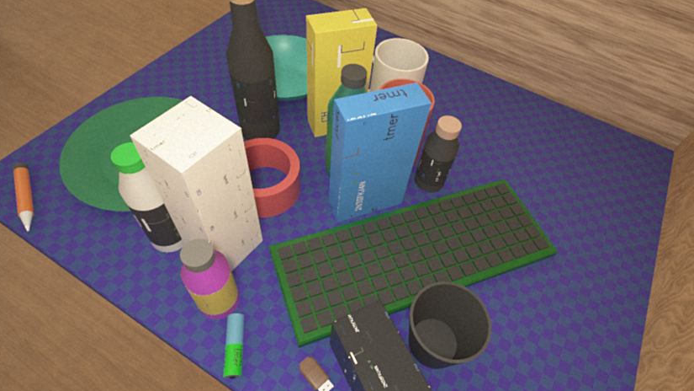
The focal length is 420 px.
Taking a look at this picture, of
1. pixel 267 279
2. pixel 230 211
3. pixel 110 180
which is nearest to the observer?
pixel 230 211

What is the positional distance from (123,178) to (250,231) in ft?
0.48

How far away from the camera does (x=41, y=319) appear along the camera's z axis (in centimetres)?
117.6

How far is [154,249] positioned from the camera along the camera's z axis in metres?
0.53

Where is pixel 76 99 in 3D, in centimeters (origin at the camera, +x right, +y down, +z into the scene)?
(-106.0, -37.8, 167.6)

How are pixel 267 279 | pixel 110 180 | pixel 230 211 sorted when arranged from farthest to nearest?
pixel 110 180 → pixel 267 279 → pixel 230 211

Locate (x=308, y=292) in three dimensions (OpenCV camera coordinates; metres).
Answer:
(-0.045, 0.114, 0.495)

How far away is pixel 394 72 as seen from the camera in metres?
0.60

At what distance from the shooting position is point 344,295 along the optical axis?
19.40 inches

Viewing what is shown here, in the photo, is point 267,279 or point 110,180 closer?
point 267,279

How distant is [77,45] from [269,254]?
6.112 ft

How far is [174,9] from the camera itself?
2.07 metres

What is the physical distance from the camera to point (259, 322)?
1.592ft

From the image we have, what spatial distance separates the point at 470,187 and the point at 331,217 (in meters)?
0.22

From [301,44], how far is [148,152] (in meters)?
0.45

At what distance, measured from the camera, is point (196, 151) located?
0.36m

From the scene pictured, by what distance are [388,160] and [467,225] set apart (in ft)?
0.50

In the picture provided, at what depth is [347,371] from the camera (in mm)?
432

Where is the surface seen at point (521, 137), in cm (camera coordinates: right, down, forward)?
(29.1, -9.6, 69.1)

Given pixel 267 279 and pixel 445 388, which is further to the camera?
pixel 267 279

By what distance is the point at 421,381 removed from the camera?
0.39m

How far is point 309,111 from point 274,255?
246 millimetres
